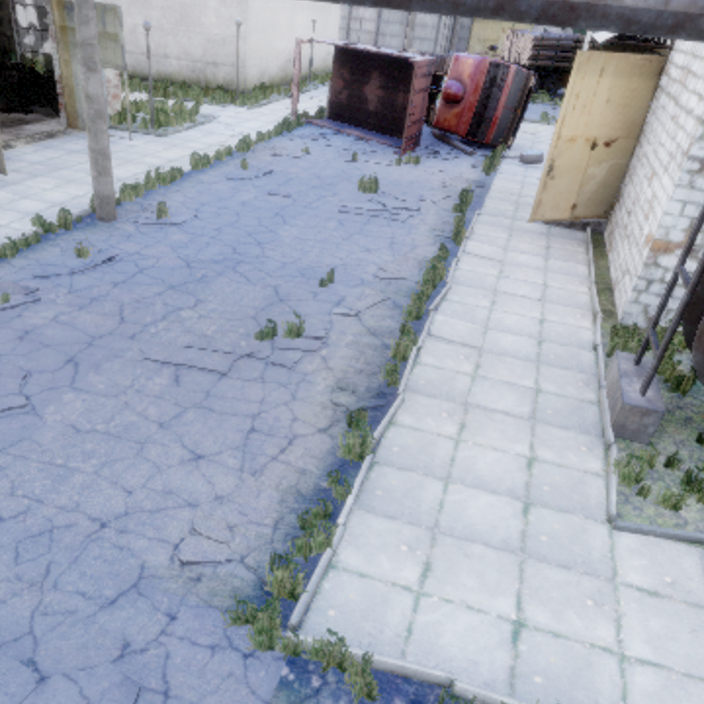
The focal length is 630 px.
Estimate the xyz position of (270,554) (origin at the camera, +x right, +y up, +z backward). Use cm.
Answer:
(-83, -207, -607)

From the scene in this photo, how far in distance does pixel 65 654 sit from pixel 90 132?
1252cm

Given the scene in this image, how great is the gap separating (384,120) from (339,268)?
53.0 feet

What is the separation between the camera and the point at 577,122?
16895mm

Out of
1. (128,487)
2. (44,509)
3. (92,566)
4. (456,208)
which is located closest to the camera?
(92,566)

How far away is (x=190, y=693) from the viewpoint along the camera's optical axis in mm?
4899

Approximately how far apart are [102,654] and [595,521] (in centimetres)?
583

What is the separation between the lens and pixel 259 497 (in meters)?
7.20

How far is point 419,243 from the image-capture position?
1652 centimetres

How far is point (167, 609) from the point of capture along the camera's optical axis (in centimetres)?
564

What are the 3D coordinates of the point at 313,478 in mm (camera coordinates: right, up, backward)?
(-491, -1616, -7724)

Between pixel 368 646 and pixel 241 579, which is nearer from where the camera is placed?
pixel 368 646

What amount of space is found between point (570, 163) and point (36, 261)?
1310cm

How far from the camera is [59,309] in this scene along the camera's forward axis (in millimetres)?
11005

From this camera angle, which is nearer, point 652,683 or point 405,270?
point 652,683

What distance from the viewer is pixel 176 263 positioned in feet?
44.5

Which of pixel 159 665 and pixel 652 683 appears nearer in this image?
pixel 159 665

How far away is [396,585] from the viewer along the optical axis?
6311 millimetres

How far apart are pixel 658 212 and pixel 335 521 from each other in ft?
31.0

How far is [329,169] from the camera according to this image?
74.1 feet

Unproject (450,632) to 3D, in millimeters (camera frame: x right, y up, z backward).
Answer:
(968, -2762, -5864)

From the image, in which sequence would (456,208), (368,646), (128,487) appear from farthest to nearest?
(456,208) > (128,487) > (368,646)

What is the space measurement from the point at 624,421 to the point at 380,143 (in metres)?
20.2
